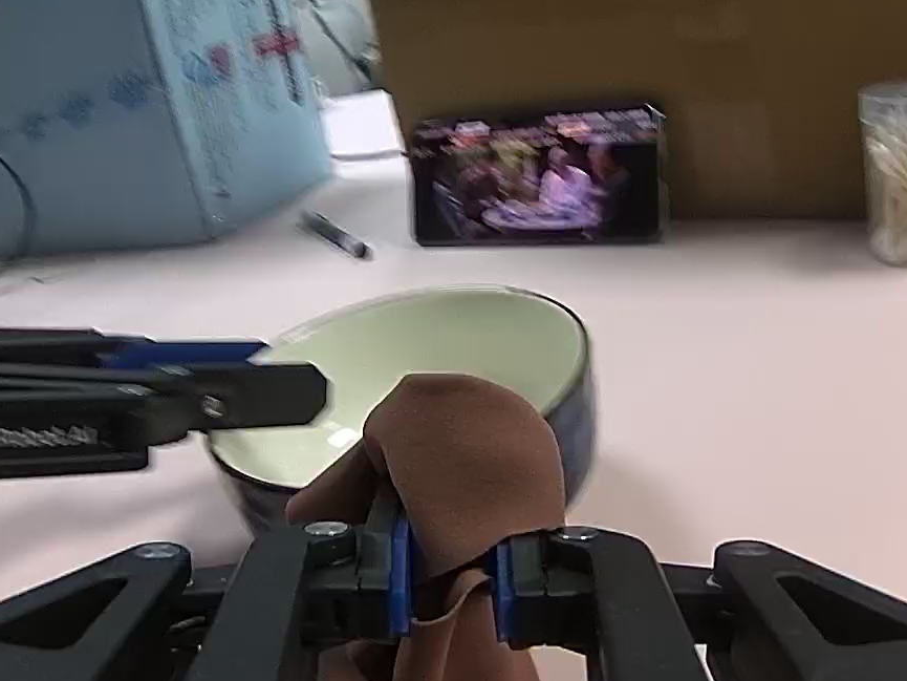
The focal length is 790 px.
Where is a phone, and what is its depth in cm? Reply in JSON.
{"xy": [519, 175], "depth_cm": 45.1}
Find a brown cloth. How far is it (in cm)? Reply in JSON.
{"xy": [473, 464], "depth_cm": 11.6}
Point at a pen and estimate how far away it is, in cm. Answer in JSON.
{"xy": [316, 222], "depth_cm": 58.2}
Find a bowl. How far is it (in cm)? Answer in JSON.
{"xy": [525, 341], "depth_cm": 24.6}
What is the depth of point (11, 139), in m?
0.705
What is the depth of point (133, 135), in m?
0.614
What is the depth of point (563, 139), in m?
0.434
